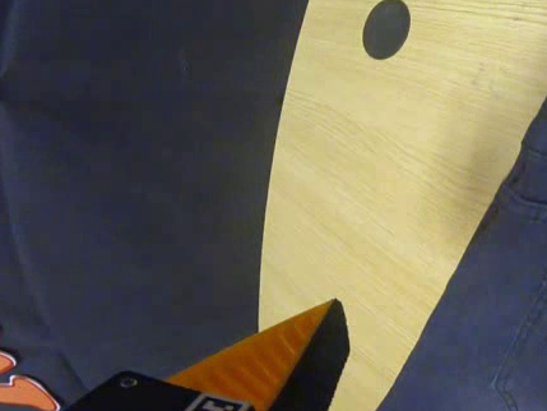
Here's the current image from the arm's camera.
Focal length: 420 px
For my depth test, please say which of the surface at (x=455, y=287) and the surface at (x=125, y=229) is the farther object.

the surface at (x=125, y=229)

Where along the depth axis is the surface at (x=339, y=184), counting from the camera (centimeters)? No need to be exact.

36cm

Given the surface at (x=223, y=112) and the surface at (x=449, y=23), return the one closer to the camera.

the surface at (x=449, y=23)

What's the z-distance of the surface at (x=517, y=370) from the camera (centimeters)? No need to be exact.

21cm

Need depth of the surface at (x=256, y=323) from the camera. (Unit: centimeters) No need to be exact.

57cm

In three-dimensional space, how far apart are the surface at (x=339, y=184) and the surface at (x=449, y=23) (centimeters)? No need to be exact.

18cm

